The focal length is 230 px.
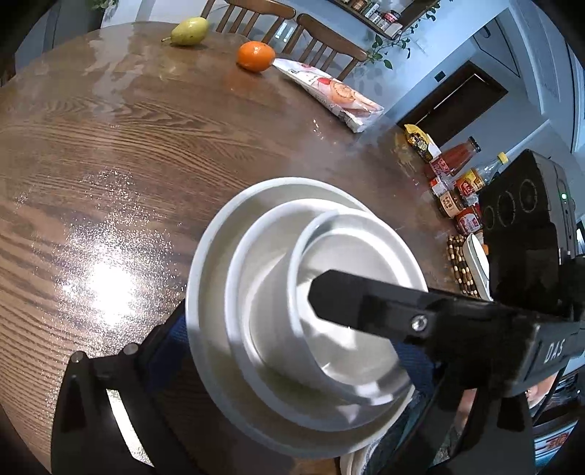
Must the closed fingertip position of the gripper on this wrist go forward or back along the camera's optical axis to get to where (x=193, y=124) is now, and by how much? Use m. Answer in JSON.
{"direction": "forward", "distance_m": 0.043}

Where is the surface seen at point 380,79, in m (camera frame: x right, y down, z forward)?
(0.580, -1.062, 1.141)

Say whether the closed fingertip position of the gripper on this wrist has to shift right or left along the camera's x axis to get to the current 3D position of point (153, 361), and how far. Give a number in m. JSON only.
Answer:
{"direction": "left", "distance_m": 0.050}

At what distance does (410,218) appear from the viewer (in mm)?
324

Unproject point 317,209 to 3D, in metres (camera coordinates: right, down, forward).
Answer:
(0.012, -0.015, 0.112)

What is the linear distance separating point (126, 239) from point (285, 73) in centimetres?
41.0

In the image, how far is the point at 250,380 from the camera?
63 millimetres

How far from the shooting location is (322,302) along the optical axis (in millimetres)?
76

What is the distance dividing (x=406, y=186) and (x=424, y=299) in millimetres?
387

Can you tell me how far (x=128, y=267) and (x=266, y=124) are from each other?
204 mm

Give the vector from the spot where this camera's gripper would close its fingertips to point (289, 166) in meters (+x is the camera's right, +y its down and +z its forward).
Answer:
(-0.003, -0.107, 0.085)

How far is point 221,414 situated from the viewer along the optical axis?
0.091m

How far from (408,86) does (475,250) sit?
144.2 cm

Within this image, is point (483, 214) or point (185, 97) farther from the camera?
point (185, 97)

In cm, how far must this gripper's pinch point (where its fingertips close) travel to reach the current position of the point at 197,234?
7.2

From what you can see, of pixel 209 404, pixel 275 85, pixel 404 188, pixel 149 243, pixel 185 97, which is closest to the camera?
pixel 209 404

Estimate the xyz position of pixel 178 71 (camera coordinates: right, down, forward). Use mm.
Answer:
(-147, -214, 199)

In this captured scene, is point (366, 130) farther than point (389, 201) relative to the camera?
Yes

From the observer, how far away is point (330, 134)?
0.303m

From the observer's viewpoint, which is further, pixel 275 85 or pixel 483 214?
pixel 275 85

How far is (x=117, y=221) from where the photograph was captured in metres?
0.107

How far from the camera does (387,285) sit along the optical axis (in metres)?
0.068

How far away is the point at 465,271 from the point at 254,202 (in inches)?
17.11

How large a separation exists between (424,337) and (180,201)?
153 millimetres

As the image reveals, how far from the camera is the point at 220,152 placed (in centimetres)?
17.6

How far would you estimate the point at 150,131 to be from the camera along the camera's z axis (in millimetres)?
145

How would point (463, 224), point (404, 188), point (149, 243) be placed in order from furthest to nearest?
point (463, 224), point (404, 188), point (149, 243)
